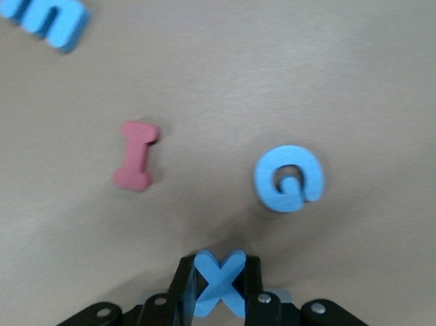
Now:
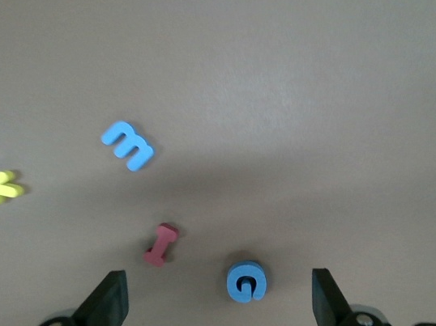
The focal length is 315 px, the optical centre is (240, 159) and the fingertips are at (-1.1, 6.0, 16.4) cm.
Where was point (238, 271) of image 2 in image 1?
[270, 161]
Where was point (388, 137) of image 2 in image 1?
out of view
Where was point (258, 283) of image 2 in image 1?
[307, 171]
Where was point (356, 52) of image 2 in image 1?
out of view
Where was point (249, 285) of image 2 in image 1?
[294, 180]
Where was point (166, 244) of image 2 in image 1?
[143, 148]
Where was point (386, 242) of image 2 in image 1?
out of view
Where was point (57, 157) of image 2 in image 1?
out of view
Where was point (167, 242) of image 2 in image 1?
[143, 144]
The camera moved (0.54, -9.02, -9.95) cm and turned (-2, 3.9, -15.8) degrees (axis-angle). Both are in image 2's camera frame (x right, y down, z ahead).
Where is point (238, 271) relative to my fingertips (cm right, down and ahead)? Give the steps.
Same point in image 1: (270, 161)
Lens distortion: small
Without the rotation = (270, 161) rotated by (2, -3.9, 15.8) degrees = (249, 155)
Shift in y = 155 − 271 = -116 px
Pixels from centre = 155 − 159 = -4 px
Depth = (focal length × move down − pixels from centre × move ahead) ÷ shift = (315 × (-9.02) − (-4) × (-9.95)) ÷ (-116) = (-2841.3 − 39.8) ÷ (-116) = -2881.1 ÷ (-116) = 24.8 cm
Right of the camera = (x − centre x) × depth ÷ focal length = (238 − 240) × 24.8 ÷ 315 = -0.2 cm
Down from the camera = (y − centre y) × depth ÷ focal length = (271 − 159) × 24.8 ÷ 315 = 8.8 cm
Offset = (right, down, depth) − fingertips = (-0.2, 8.8, 24.8) − (-1.1, 6.0, 16.4) = (0.9, 2.8, 8.4) cm
If I closed now, would that point be between the fingertips? no
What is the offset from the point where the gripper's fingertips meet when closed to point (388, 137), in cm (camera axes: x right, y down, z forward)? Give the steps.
Same point in image 1: out of view, so can't triangulate
Estimated depth ≈ 24.6 cm
Right of the camera = (x − centre x) × depth ÷ focal length = (388 − 240) × 24.6 ÷ 315 = 11.6 cm
Down from the camera = (y − centre y) × depth ÷ focal length = (137 − 159) × 24.6 ÷ 315 = -1.7 cm
Offset = (right, down, depth) − fingertips = (11.6, -1.7, 24.6) − (-1.1, 6.0, 16.4) = (12.7, -7.7, 8.2) cm
If I closed now, would that point be between the fingertips? no
